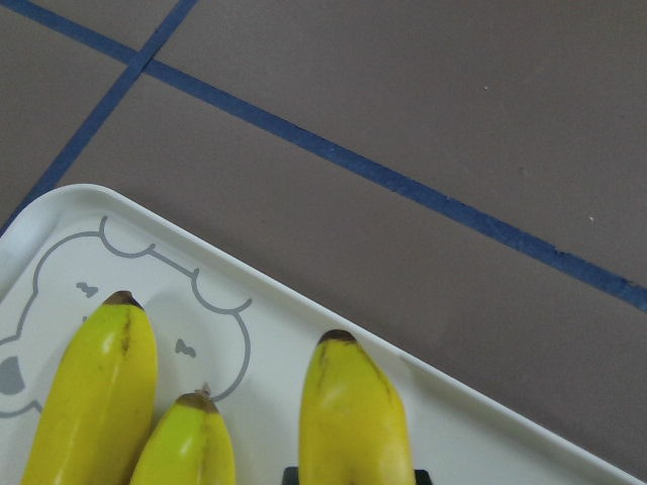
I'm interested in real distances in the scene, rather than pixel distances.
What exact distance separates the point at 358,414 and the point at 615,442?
0.399ft

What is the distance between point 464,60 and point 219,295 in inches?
6.78

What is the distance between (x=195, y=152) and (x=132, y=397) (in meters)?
0.121

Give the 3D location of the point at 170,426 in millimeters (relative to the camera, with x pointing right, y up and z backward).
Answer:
(-57, -68, -174)

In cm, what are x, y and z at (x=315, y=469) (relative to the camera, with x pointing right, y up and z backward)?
(-0.2, -6.4, -13.4)

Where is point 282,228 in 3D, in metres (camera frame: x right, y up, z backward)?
(-0.020, 0.008, -0.223)

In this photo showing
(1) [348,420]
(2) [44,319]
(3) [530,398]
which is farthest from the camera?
(2) [44,319]

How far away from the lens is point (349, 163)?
231 millimetres

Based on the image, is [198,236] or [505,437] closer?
[505,437]

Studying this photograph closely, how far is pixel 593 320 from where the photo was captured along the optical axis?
0.201m

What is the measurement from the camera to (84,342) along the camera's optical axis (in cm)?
18.3

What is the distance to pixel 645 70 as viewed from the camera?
0.773 ft

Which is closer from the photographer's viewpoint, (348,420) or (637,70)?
(348,420)

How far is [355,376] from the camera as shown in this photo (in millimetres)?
142

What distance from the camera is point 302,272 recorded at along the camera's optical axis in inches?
8.51

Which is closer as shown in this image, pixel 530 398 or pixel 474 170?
pixel 530 398

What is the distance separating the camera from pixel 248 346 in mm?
206

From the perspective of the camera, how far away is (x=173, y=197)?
0.232m

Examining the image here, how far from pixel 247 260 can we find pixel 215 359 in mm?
47

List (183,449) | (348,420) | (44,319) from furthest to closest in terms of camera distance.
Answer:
(44,319), (183,449), (348,420)

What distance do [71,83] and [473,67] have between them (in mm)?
216

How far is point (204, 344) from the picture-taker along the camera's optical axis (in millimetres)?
208

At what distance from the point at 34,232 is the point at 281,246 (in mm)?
119
